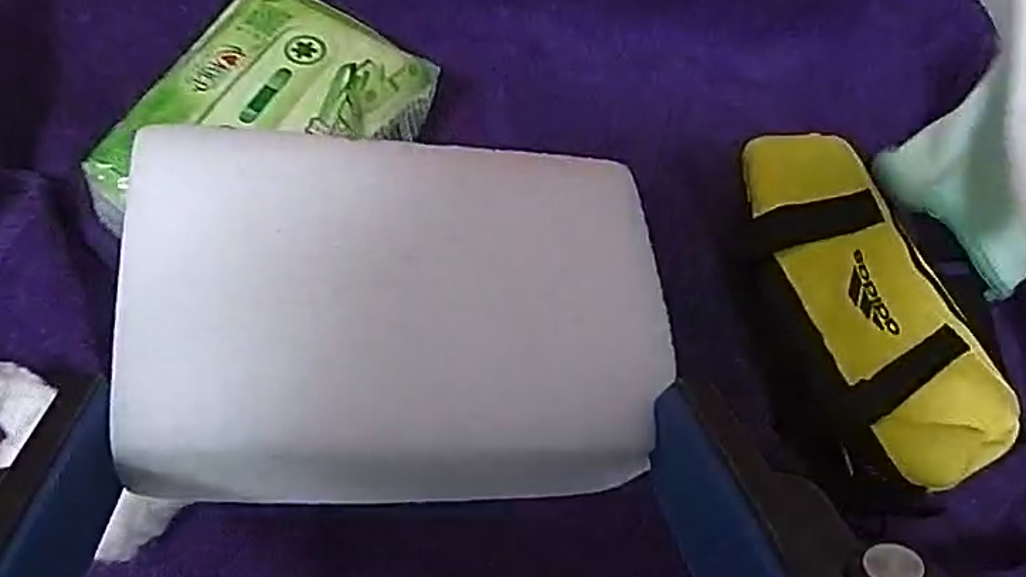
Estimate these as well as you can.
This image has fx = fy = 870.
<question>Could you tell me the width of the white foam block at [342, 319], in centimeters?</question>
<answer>5.1 centimeters</answer>
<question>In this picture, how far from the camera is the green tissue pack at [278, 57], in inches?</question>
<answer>7.9 inches</answer>
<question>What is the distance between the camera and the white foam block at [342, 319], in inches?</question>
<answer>4.4 inches</answer>
